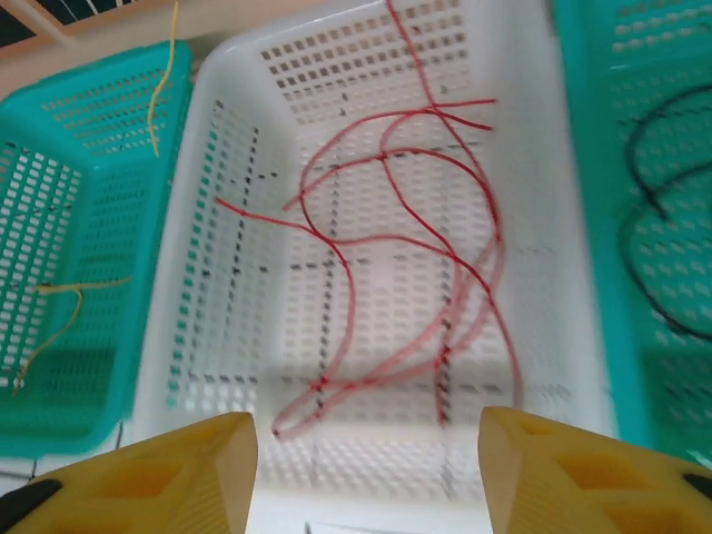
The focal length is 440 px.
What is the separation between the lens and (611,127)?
33.1cm

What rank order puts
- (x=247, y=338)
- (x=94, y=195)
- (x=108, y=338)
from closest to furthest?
(x=247, y=338) → (x=108, y=338) → (x=94, y=195)

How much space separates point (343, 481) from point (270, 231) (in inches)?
8.57

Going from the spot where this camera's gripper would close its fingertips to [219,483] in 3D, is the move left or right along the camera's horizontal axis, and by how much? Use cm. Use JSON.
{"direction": "left", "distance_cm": 2.5}

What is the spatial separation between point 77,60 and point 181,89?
0.785ft

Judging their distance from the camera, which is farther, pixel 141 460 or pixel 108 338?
pixel 108 338

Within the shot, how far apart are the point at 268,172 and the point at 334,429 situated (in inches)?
9.33

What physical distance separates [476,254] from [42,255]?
18.08 inches

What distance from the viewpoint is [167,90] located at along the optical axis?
41.7 centimetres

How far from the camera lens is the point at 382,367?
331mm

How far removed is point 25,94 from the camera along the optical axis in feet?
1.498

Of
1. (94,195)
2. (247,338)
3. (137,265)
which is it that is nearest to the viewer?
(137,265)

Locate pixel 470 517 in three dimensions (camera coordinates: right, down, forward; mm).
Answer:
(51, 109, 193)

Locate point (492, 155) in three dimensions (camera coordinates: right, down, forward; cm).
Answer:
(10.9, -9.3, 35.0)

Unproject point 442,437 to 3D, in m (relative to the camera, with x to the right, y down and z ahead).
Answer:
(0.060, 0.115, 0.304)

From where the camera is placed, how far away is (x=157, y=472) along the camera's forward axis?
0.235 ft

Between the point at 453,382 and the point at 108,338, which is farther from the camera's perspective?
the point at 108,338

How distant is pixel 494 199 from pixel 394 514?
0.233 meters

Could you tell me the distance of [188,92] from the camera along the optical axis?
37.4cm

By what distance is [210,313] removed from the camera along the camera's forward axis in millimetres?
340

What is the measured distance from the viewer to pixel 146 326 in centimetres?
30.2

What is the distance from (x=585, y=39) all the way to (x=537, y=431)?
276 mm

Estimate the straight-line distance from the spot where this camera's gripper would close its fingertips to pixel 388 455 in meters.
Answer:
0.243

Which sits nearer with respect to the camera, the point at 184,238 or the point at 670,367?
the point at 670,367

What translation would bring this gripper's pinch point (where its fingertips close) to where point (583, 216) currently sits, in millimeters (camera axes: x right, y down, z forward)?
(118, -64, 137)

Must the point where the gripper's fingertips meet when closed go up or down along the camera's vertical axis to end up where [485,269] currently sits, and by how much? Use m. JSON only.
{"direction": "up", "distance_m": 0.036}

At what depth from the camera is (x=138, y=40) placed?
18.47 inches
